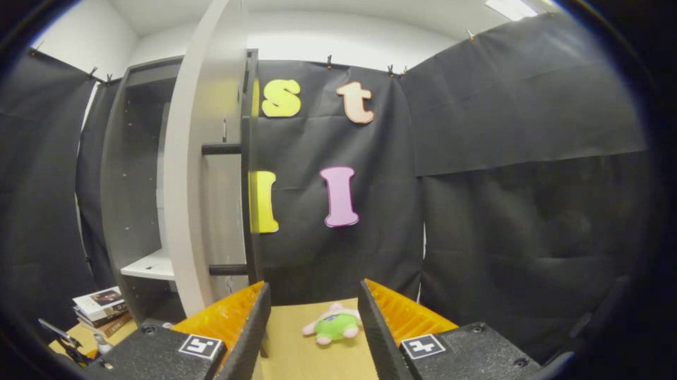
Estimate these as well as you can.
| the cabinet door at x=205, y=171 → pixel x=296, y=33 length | 57.8 inches |
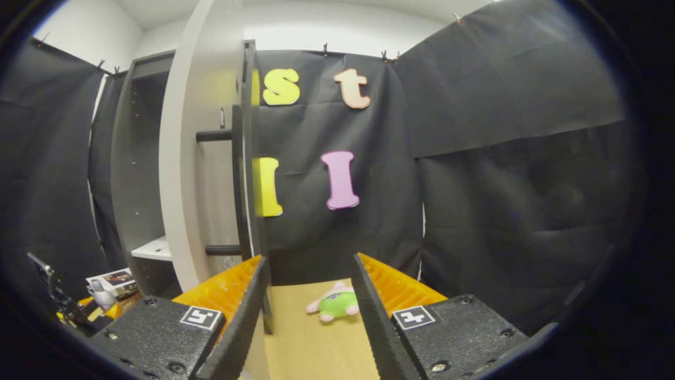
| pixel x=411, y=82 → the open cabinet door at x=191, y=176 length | 47.5 inches |
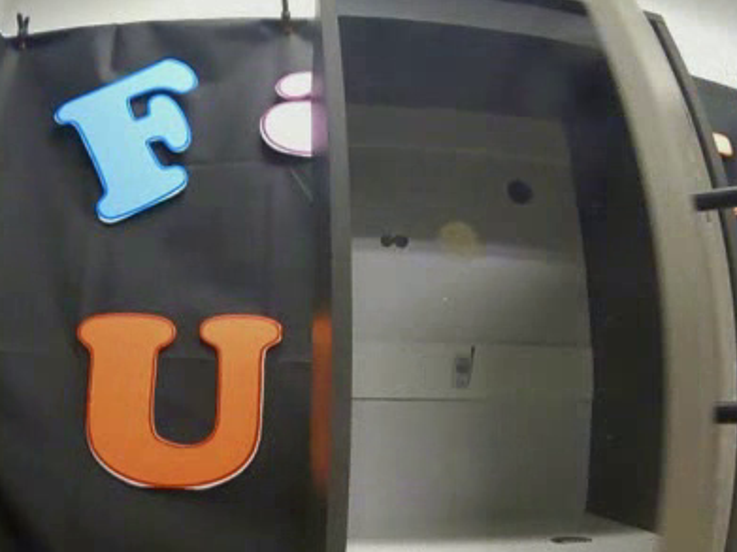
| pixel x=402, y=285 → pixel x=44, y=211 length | 23.7 inches |
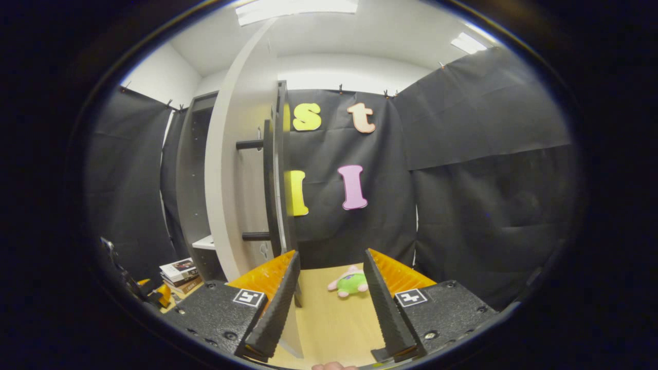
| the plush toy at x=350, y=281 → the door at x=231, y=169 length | 30.1 inches |
